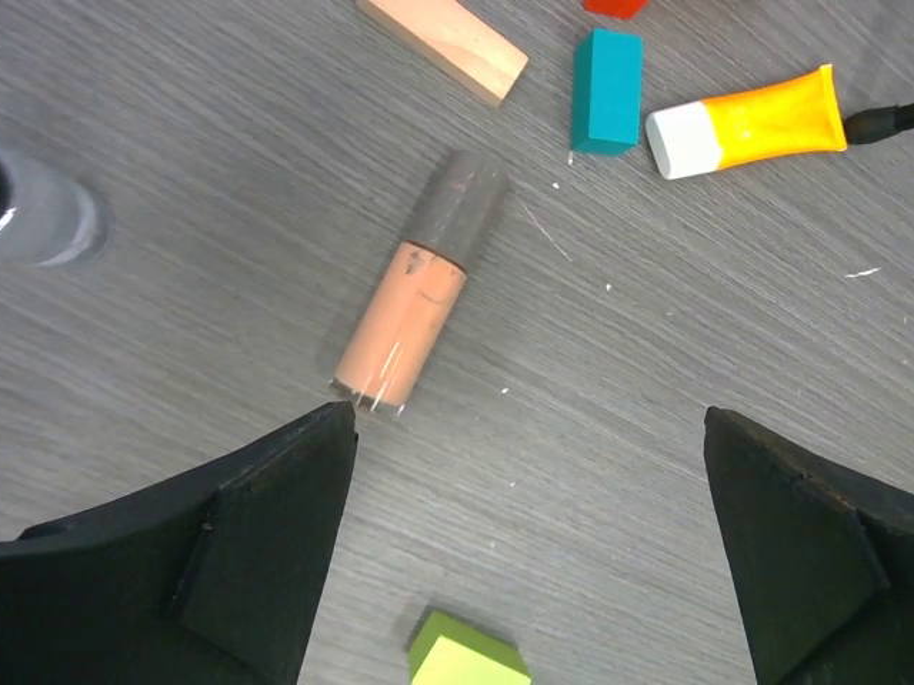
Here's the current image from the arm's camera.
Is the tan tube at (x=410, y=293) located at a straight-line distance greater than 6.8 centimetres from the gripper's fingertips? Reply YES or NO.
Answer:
YES
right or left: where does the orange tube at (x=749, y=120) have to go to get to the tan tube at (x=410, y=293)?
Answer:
left
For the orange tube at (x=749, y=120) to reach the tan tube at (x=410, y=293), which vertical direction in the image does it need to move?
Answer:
down
